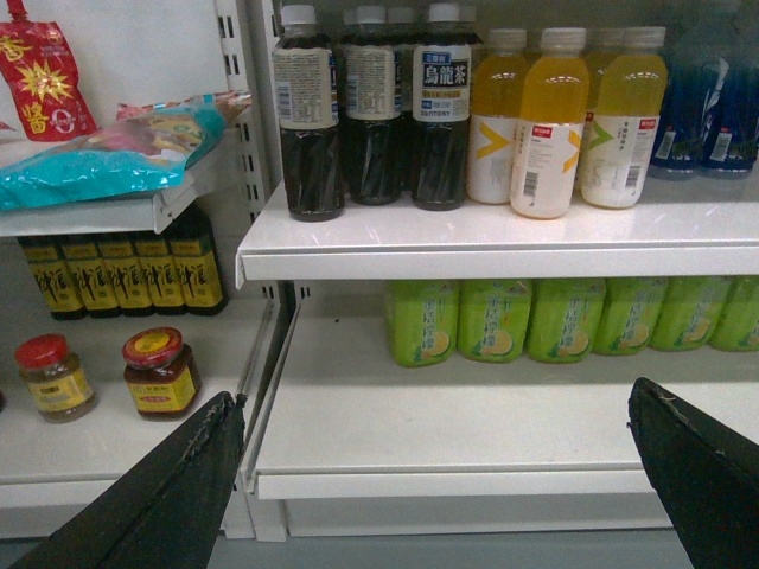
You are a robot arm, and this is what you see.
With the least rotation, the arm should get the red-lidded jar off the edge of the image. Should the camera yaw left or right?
Right
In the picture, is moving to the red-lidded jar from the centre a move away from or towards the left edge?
Towards
